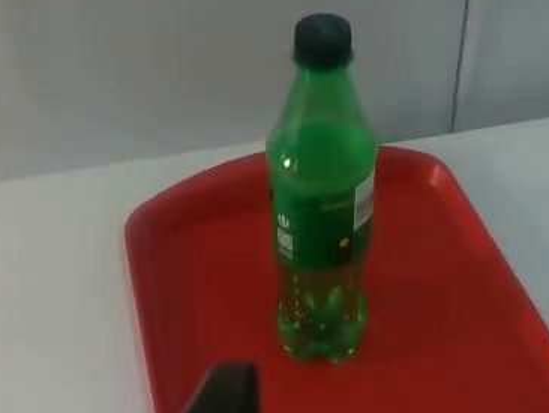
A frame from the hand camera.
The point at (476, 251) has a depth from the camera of 26 inches.
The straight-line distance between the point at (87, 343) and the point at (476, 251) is 11 inches.
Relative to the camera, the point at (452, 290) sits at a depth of 25 inches.
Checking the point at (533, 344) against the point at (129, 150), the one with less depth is the point at (533, 344).
